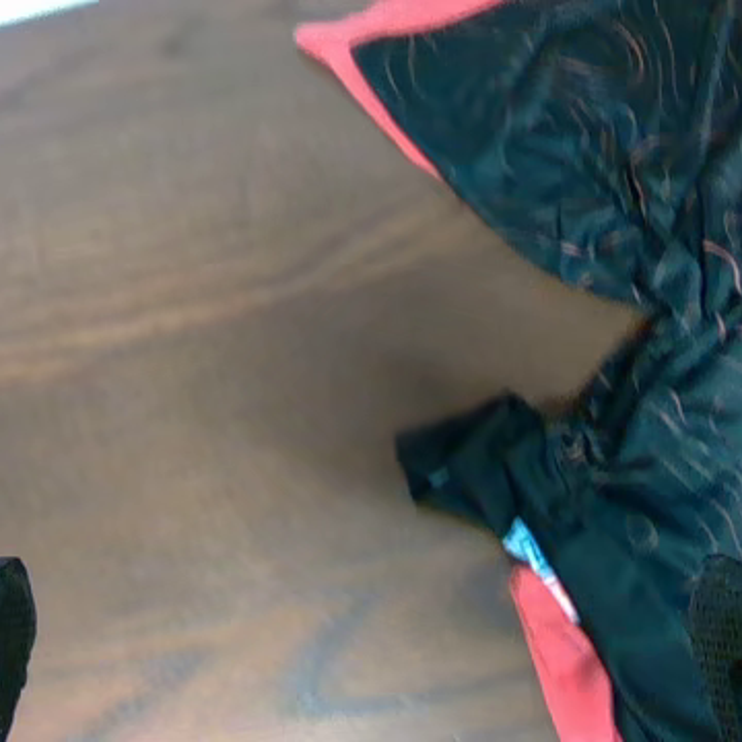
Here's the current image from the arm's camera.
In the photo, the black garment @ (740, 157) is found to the right of the gripper.
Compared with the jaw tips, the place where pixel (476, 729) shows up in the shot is lower.
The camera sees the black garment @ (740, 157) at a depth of 41.4 cm.
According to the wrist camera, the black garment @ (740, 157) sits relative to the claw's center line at 1.9 cm up.
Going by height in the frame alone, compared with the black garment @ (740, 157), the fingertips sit lower.
